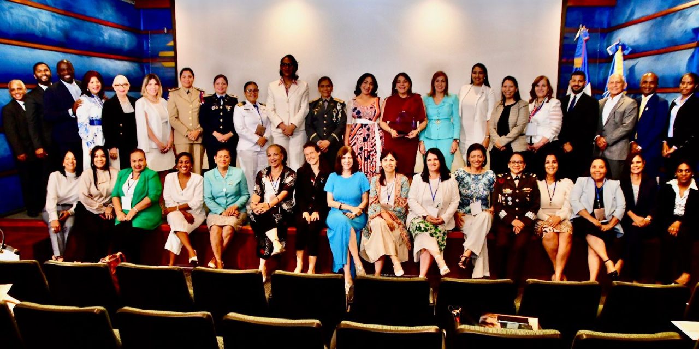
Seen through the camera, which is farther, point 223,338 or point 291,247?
point 291,247

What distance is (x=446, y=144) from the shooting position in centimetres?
534

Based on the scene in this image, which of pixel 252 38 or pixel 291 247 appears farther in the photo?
pixel 252 38

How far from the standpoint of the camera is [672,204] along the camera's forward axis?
411cm

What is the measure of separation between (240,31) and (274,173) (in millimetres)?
3213

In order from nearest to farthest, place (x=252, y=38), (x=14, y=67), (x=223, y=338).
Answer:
(x=223, y=338) → (x=14, y=67) → (x=252, y=38)

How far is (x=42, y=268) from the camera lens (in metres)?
3.95

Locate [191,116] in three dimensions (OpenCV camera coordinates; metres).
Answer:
(-1.77, -0.65, 5.57)

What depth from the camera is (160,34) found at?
715 centimetres

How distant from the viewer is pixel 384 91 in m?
6.92

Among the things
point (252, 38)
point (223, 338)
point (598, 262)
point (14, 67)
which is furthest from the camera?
point (252, 38)

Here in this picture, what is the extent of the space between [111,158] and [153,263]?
4.42ft

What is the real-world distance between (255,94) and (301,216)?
180 cm

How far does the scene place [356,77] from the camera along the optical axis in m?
6.89

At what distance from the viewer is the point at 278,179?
451cm

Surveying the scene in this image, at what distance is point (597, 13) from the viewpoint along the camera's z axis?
654cm

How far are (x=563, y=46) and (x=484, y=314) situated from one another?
5.21m

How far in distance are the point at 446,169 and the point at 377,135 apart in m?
1.22

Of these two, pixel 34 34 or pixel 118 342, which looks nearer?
pixel 118 342

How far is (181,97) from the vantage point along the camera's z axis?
5.55 m

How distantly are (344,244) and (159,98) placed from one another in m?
2.72

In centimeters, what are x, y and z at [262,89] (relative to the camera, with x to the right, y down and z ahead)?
(-121, -120, 697)

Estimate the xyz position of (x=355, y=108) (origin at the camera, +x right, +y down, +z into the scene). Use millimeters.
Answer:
(62, -713, 5383)
